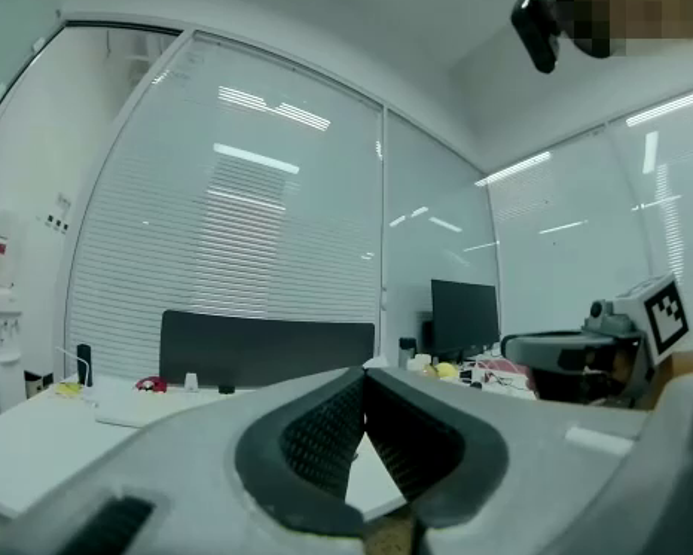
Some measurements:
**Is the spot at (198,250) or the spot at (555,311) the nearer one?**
spot at (198,250)

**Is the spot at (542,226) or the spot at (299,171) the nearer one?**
spot at (299,171)

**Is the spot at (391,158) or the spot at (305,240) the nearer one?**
spot at (305,240)

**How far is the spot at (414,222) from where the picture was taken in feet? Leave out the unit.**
4.1

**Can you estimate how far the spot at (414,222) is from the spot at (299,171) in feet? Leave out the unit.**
2.3

